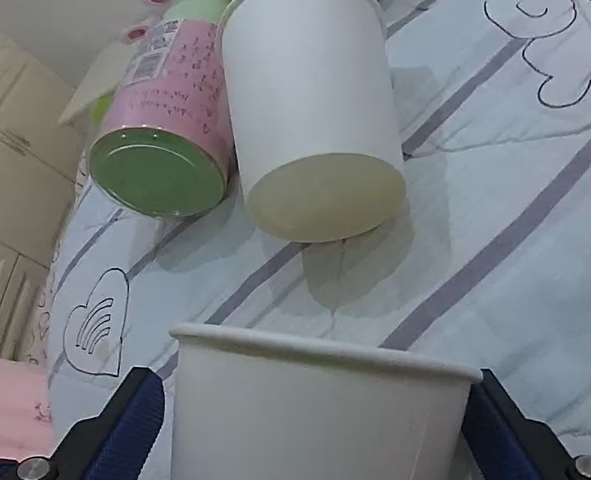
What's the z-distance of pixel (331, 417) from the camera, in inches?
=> roughly 3.1 in
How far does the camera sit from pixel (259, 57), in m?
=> roughly 0.151 m
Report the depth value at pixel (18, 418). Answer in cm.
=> roughly 69.2 cm
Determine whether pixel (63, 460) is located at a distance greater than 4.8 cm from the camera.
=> yes
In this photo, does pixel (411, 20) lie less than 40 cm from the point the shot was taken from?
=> yes
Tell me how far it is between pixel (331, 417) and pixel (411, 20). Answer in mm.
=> roughly 199 mm
